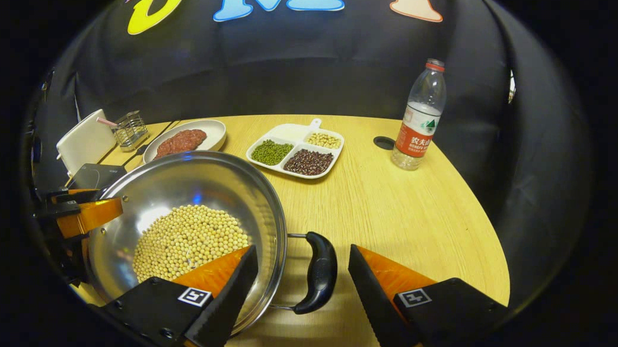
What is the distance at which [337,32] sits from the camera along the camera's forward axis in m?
0.351

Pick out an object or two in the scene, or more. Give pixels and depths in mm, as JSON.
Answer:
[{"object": "steel pot", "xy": [185, 181], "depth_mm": 232}, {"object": "bare table", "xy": [411, 213], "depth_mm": 243}]

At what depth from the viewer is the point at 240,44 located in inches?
14.69

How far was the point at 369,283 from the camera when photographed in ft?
0.301

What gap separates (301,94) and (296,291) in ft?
1.645

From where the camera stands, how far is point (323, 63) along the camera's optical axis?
418 millimetres

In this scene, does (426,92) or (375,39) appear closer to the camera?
(426,92)

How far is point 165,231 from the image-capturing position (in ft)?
0.631

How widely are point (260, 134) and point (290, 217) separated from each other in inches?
10.50

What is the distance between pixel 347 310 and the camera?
14.2 cm

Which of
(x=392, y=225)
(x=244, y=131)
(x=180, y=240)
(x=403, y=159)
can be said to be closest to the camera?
(x=180, y=240)

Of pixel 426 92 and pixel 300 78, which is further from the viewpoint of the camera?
pixel 300 78

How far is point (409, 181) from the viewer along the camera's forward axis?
29.9 cm

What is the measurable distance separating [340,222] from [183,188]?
0.745 ft

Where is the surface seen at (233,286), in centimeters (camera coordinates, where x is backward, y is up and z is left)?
(-8.4, -7.3, 4.2)

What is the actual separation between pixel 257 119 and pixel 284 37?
27.2 cm

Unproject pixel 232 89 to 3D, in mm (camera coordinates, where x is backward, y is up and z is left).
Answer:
(-469, 275, 219)

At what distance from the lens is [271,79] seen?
17.80 inches
